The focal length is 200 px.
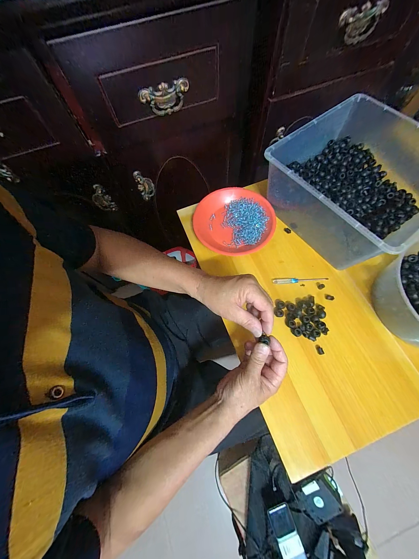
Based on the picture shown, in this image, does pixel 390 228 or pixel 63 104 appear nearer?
pixel 63 104

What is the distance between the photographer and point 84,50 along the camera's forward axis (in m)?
0.286

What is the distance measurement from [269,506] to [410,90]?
1.166 metres

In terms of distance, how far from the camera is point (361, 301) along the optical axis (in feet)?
1.413

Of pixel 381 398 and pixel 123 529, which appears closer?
pixel 123 529

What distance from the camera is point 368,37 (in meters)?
0.374

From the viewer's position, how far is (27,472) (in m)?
0.155

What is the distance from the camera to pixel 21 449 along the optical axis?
15.3 cm

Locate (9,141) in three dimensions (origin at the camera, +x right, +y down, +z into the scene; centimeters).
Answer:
(-34.0, -23.5, 33.5)

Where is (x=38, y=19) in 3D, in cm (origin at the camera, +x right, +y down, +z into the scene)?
(-20.9, -31.8, 24.1)

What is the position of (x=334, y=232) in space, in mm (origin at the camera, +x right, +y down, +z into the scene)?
(256, -95, 402)

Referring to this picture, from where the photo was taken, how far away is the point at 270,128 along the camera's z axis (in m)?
0.494

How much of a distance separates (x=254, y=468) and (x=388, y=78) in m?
1.072

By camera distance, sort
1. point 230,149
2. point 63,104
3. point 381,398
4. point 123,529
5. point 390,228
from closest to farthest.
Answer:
point 123,529 → point 63,104 → point 381,398 → point 390,228 → point 230,149

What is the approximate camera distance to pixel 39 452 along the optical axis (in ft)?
0.540

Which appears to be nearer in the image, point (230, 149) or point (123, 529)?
point (123, 529)

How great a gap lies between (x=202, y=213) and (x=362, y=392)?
51.7 cm

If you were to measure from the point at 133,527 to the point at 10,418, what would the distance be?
0.274 meters

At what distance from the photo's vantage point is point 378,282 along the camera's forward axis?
0.412 m

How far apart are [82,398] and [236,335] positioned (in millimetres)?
280

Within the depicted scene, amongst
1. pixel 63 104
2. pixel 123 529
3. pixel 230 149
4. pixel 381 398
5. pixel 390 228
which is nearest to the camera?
pixel 123 529

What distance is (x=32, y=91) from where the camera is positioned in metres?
0.302

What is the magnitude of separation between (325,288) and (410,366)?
0.209m
